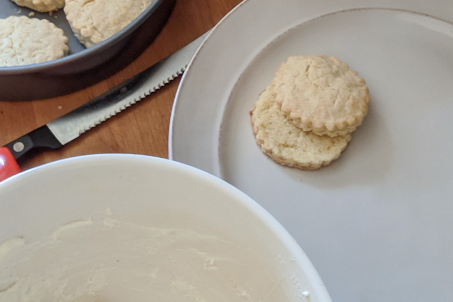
The width of the split biscuit on plate located at (321, 95) is 6.2 cm.
